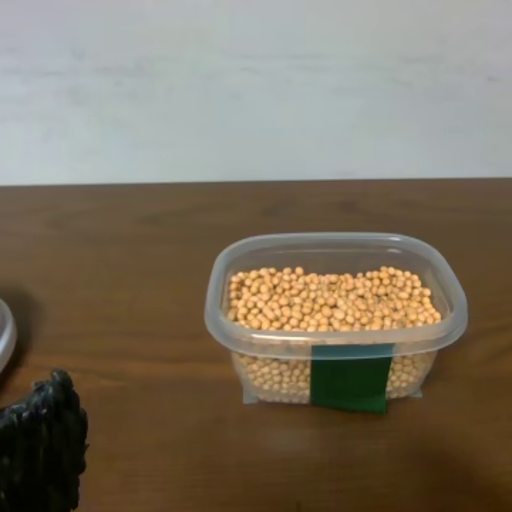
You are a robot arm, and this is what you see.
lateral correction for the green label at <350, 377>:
Right.
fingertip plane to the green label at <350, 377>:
14.3 centimetres.
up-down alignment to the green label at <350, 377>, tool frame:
10.6 centimetres down.
